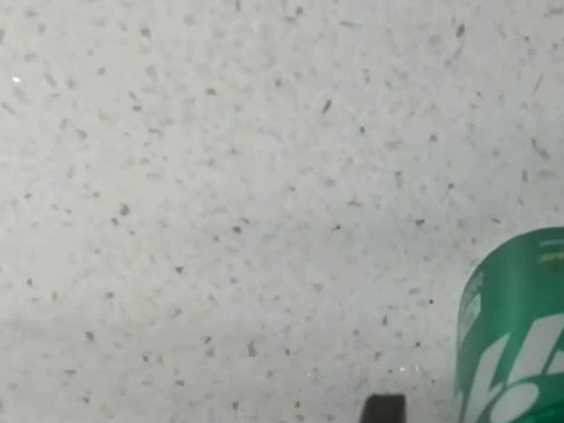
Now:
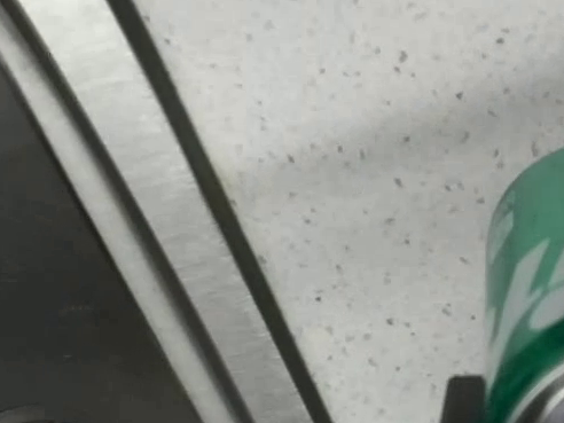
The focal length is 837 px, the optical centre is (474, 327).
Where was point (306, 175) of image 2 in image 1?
out of view
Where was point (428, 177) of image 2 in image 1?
[126, 341]
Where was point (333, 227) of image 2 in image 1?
[3, 361]
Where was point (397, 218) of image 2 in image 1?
[80, 373]
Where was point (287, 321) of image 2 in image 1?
out of view
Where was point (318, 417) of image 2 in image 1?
out of view
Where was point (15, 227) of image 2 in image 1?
out of view
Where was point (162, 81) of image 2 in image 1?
out of view
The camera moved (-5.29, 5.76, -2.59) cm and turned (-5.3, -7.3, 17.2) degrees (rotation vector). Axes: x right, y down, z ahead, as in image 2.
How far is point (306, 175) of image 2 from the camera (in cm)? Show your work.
In image 1: out of view, so can't triangulate
Depth ~ 28.4 cm
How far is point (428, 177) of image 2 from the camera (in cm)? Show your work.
In image 1: (126, 341)
Lens distortion: small
Corrected for the turn = (126, 341) rotated by (5.3, 7.3, -17.2) degrees = (252, 348)
Parallax in x = 252 - 428 = -176 px
Pixels from centre = 252 - 474 = -222 px
Depth = (focal length * move right - pixels from centre * move ahead) / parallax = (837 * (-5.29) - (-222) * (-2.59)) / (-176) = (-4427.73 - 574.98) / (-176) = -5002.71 / (-176) = 28.4 cm
